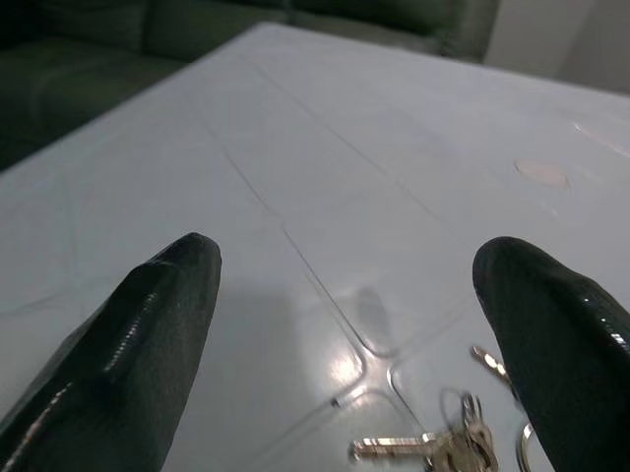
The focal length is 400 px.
In terms of distance to the camera, between the spot at column 391, row 324 and the keys at column 447, row 448 the larger belongs to the spot at column 391, row 324.
The camera is separated from the spot at column 491, row 282 by 0.096 metres.
Along the camera's viewing axis, the spot at column 418, row 330 is 0.193 metres out.
Between the spot at column 359, row 266 and the spot at column 498, row 297, the object deeper in the scene is the spot at column 359, row 266.
The photo places the spot at column 456, row 409 at a depth of 0.161 metres.
